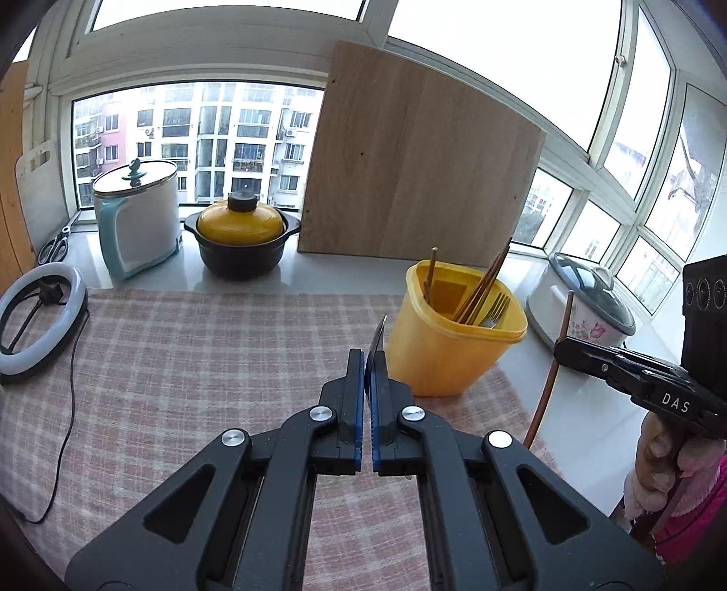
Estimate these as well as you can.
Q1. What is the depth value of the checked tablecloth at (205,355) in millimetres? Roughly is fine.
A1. The depth is 304 mm.

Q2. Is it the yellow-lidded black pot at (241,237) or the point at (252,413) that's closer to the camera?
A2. The point at (252,413) is closer.

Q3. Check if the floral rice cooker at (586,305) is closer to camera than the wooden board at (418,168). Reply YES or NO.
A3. YES

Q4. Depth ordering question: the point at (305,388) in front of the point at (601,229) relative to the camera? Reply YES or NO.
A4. YES

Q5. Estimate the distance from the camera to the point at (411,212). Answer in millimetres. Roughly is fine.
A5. 565 mm from the camera.

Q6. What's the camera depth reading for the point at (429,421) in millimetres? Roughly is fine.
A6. Estimated at 75 mm.

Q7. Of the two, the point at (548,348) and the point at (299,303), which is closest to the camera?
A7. That would be the point at (299,303).

